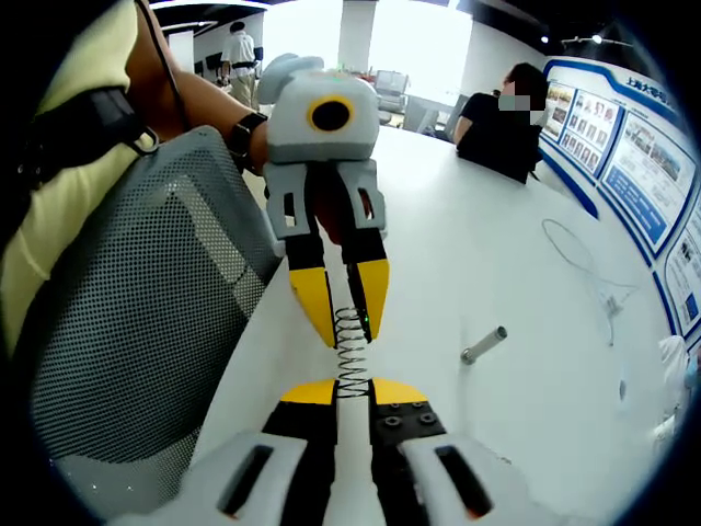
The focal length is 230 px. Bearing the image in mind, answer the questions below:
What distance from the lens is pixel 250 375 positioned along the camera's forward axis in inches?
6.56

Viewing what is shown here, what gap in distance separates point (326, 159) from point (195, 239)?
13.1 centimetres

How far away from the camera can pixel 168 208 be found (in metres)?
0.14

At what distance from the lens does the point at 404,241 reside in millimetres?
282

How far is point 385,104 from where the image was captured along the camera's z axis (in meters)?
2.33

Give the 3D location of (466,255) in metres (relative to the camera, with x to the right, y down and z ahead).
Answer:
(0.147, -0.019, 0.279)

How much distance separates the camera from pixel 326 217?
0.19m

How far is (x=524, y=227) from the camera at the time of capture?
0.35 metres

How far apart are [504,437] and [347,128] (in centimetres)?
28.5

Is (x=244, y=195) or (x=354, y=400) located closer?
(x=354, y=400)

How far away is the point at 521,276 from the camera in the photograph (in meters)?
0.27

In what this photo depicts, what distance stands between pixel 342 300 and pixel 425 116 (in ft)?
6.60

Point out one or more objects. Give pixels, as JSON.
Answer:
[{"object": "mesh chair", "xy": [144, 317]}, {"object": "spring", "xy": [351, 351]}]

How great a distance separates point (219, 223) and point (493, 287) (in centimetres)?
31.2

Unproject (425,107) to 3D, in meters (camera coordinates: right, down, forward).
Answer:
(0.597, -1.365, 1.522)

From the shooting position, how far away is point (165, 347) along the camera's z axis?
0.451ft

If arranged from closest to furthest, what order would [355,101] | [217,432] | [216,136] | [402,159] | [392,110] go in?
[355,101] → [217,432] → [216,136] → [402,159] → [392,110]

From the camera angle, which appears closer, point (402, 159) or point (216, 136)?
point (216, 136)
